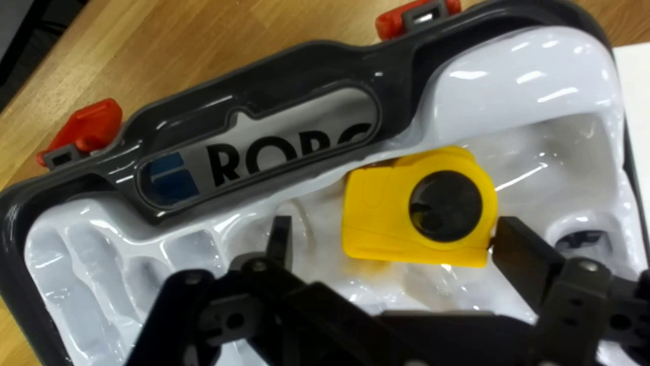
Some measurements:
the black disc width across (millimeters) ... 31
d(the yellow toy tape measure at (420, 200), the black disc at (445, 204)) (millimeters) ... 11
